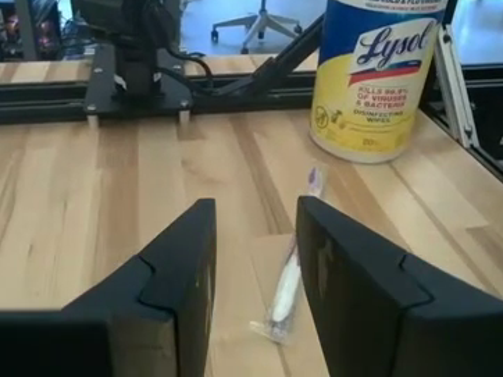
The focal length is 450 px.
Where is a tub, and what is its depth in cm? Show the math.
Location: (386, 46)
Edges: (321, 39), (431, 56)
Size in pixels = √((431 − 321)² + (56 − 39)²) = 111 px
True size ≈ 10.3 cm
Depth = focal length × true size / size in pixels = 450 × 10.3 / 111 = 41.8 cm
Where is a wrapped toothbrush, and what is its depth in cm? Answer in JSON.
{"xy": [286, 287], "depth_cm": 32.9}
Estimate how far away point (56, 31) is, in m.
2.27
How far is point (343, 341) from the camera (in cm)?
7.8
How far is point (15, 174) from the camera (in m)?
0.44
